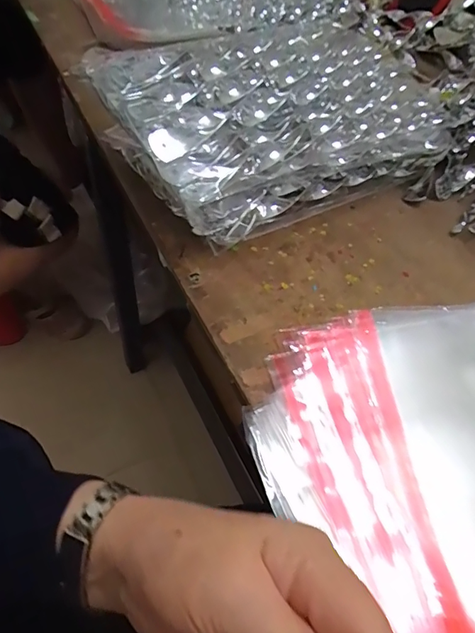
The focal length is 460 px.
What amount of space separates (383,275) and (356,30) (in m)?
0.47

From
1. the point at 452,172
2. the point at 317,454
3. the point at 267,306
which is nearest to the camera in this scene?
the point at 317,454

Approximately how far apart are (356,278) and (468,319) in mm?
98

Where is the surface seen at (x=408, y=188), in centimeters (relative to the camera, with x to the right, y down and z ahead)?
(18.6, -14.0, 50.5)

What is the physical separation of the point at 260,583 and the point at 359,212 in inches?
15.34

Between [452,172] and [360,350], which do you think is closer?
[360,350]

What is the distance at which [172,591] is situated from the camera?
0.549 ft

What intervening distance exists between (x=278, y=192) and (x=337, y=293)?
11.6 centimetres

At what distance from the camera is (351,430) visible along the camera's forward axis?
0.32 metres

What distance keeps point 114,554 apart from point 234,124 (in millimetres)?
315

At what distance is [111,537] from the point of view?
201 millimetres

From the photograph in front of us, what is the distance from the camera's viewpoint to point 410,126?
434 mm

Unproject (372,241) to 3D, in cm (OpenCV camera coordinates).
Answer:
(13.2, -7.4, 45.2)

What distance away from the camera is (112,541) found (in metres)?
0.20

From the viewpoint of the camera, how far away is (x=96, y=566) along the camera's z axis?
204 millimetres

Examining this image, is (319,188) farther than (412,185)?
No

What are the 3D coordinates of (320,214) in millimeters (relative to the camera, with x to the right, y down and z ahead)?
(82, -101, 459)

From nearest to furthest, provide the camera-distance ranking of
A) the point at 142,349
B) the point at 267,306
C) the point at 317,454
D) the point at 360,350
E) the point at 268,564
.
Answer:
the point at 268,564, the point at 317,454, the point at 360,350, the point at 267,306, the point at 142,349

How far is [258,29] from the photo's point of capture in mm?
653

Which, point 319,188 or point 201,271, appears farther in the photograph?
point 319,188

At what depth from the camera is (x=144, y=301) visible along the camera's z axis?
1.01 meters

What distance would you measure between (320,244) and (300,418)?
18.9 cm

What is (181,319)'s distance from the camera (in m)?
1.04
